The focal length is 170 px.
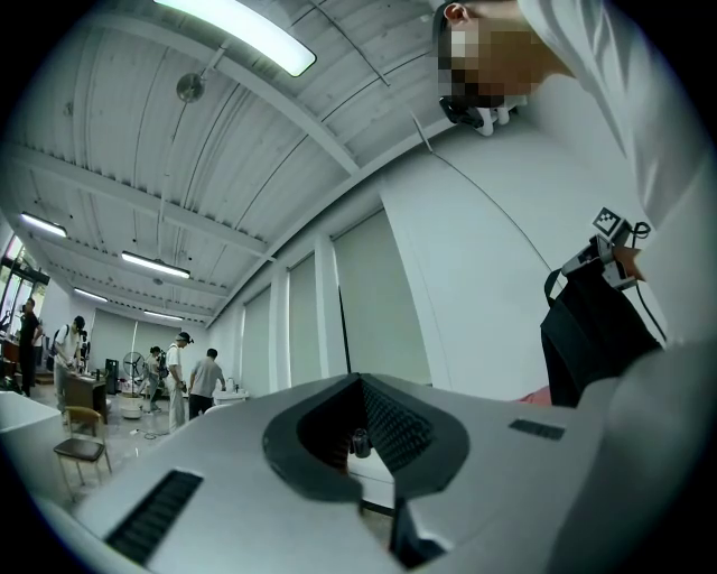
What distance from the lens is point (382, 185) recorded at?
4.833 feet

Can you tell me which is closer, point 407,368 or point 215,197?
point 407,368

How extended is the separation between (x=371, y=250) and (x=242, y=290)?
3066 mm

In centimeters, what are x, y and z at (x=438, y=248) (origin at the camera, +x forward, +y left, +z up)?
(103.1, -54.1, 25.9)

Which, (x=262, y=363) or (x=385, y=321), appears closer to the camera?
(x=385, y=321)

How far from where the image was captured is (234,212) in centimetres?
175.9

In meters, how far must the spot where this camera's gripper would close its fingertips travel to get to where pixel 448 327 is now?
0.952

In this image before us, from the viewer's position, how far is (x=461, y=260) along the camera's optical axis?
0.928 metres

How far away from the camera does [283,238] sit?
2092 mm

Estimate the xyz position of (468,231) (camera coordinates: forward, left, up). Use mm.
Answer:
(931, -717, 359)

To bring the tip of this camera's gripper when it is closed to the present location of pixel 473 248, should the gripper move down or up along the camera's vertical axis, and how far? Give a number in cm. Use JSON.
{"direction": "up", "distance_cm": 29.4}

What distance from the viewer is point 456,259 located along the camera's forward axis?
3.106 feet

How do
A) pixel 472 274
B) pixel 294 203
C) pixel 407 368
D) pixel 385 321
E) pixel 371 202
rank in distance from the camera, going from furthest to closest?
pixel 294 203 > pixel 371 202 > pixel 385 321 > pixel 407 368 > pixel 472 274

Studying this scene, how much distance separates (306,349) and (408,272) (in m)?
1.485

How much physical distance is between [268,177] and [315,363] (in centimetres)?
208.6

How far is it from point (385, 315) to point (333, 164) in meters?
1.575

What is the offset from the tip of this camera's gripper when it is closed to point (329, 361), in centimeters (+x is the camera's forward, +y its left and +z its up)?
(125.4, 23.3, -57.8)

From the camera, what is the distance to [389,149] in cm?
123.3

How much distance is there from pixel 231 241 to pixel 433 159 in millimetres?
2526

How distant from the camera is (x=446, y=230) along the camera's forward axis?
102.4 cm

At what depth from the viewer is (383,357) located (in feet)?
4.377

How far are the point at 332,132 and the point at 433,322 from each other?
1731 mm

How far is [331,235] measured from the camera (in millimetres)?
2023

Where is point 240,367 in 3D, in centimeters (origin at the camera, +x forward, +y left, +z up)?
(290.2, 239.8, -164.8)

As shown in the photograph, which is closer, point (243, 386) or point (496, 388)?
point (496, 388)

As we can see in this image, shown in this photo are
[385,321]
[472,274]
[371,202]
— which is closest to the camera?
[472,274]

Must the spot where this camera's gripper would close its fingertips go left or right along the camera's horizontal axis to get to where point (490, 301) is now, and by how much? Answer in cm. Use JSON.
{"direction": "right", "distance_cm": 72.5}
